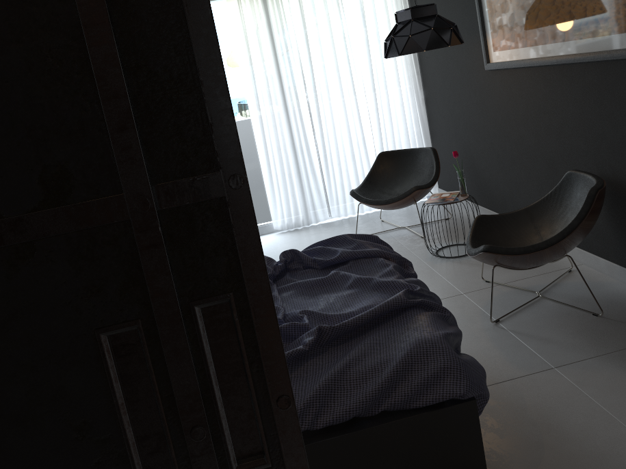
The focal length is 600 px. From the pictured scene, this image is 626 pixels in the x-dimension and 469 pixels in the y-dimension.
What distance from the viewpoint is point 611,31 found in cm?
316

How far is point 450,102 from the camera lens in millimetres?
5648

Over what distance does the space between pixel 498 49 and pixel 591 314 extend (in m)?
2.13

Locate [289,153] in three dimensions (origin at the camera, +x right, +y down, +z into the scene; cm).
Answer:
(-24, -85, 627)

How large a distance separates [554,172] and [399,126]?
97.7 inches

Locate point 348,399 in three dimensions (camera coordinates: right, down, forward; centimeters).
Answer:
(13, 58, 220)

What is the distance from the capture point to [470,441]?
7.34 ft

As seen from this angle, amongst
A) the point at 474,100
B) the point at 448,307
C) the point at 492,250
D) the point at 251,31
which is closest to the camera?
the point at 492,250

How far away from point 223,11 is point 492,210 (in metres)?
3.26

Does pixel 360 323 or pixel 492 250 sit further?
pixel 492 250

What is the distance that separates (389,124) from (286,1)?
1.65 meters

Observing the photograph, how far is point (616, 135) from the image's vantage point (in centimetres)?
337

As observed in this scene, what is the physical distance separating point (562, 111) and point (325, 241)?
1786mm

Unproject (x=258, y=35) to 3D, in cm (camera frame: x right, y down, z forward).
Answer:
(-54, -197, 586)

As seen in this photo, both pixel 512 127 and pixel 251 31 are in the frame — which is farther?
pixel 251 31

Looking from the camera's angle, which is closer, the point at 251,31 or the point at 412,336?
the point at 412,336

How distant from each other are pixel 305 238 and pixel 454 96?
197 centimetres

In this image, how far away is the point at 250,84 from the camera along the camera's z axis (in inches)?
238

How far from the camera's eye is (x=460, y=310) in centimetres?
374

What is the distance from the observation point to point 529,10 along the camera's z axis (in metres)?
3.89

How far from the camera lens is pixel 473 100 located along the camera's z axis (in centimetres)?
512

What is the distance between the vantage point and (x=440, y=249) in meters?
4.88

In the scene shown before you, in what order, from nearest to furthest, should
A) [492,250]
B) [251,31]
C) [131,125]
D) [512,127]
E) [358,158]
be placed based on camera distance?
[131,125], [492,250], [512,127], [251,31], [358,158]
